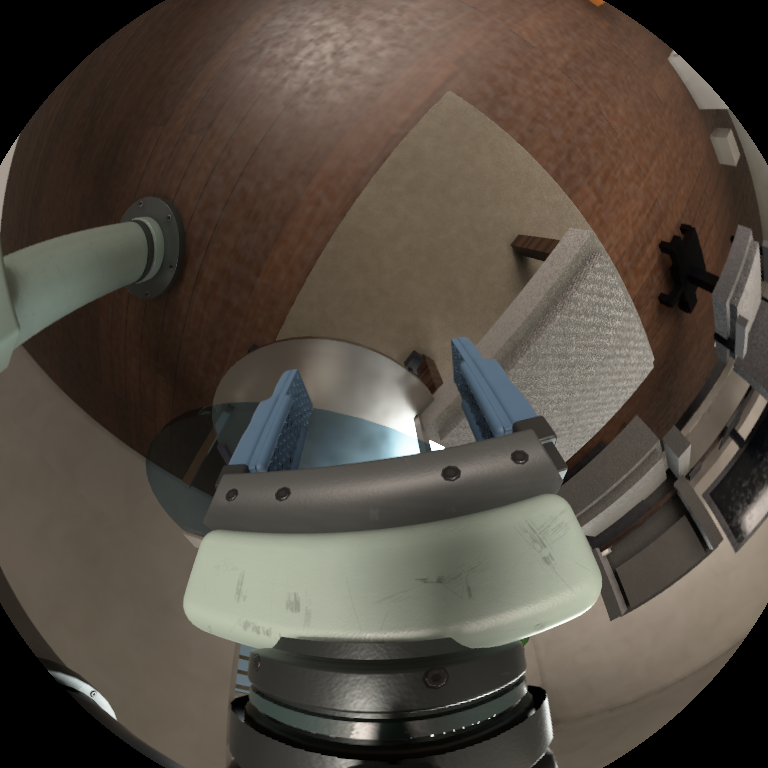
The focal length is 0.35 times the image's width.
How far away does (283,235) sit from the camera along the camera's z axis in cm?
83.2

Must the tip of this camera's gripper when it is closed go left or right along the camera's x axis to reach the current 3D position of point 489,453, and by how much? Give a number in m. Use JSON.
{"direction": "right", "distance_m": 0.030}

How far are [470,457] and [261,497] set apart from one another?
0.056 m

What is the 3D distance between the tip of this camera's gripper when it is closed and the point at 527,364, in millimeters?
588

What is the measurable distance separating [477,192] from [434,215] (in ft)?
0.637

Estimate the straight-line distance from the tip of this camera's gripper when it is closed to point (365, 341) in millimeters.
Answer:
933

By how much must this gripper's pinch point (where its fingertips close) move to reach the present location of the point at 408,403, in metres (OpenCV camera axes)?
(0.078, 0.065, 0.647)

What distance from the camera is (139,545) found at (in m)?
1.024

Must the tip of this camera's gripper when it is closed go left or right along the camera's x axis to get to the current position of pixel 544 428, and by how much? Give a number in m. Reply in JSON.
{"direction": "right", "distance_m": 0.055}

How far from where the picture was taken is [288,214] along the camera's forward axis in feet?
2.594

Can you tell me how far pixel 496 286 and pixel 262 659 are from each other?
112.8 cm

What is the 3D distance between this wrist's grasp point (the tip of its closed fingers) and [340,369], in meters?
0.589

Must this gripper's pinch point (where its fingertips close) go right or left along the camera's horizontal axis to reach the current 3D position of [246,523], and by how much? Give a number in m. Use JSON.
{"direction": "left", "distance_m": 0.031}

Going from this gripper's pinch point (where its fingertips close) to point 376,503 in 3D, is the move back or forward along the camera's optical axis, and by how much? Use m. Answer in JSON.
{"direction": "back", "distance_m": 0.097}

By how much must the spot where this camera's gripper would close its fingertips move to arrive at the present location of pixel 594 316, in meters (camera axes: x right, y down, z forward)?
(0.560, -0.173, 0.382)

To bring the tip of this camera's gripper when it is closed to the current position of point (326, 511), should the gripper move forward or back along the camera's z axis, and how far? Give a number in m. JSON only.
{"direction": "back", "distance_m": 0.097}

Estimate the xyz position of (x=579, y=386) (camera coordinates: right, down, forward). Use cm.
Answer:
(59.0, 0.8, 65.4)

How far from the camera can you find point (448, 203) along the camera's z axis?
78.1 cm

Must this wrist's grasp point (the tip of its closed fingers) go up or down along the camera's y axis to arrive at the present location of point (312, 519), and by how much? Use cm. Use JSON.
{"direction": "down", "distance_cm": 3.7}

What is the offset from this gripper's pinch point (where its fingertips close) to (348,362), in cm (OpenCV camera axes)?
(-9.3, -5.3, 56.6)
